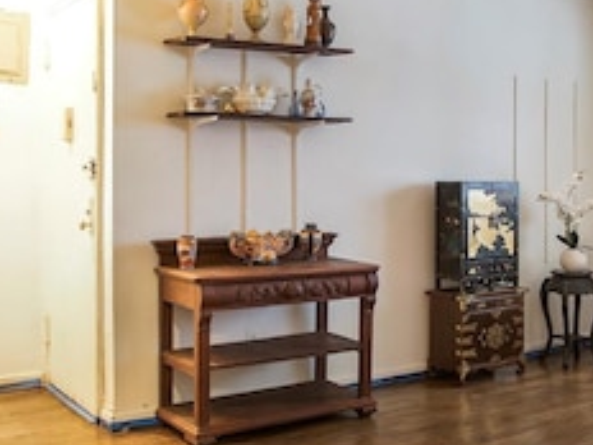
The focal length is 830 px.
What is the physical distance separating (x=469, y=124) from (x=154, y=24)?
7.27ft

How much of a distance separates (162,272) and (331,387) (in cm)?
112

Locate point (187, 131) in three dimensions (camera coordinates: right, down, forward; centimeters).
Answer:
(-56, -49, 452)

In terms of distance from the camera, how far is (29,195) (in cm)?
546

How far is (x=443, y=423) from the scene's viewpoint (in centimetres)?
427

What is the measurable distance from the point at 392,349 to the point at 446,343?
342mm

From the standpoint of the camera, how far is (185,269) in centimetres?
420

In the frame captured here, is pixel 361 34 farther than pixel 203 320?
Yes

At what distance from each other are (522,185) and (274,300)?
2426mm

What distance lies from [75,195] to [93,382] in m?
1.03

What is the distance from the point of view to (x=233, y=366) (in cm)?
425

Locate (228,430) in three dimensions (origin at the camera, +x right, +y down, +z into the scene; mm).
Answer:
(-302, 978, 3987)

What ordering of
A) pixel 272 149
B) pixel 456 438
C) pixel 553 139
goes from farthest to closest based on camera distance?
pixel 553 139
pixel 272 149
pixel 456 438

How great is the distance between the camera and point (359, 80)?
5034mm

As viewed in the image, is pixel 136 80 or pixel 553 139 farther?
pixel 553 139

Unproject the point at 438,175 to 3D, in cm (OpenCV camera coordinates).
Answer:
(95, -31, 537)

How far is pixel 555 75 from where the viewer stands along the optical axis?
19.4 feet

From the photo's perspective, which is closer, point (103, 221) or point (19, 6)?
point (103, 221)

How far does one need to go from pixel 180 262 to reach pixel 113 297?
0.38 m

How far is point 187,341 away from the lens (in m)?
4.53

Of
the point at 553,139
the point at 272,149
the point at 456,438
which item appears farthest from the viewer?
the point at 553,139

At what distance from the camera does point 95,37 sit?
447cm

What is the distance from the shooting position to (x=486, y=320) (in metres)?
5.15
